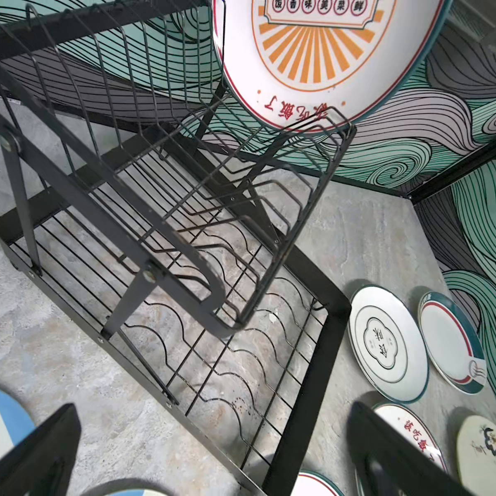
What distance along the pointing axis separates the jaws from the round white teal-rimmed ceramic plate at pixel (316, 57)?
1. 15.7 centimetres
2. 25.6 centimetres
2.
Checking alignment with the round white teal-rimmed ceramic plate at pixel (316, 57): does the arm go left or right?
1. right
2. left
1.
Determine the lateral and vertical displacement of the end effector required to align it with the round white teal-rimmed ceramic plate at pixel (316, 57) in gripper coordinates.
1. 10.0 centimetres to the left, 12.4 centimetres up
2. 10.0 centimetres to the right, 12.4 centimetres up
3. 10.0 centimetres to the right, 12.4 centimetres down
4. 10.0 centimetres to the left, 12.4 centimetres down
2.
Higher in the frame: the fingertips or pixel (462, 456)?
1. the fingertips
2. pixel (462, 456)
1.
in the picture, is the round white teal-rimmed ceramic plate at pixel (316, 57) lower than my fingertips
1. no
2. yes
1.
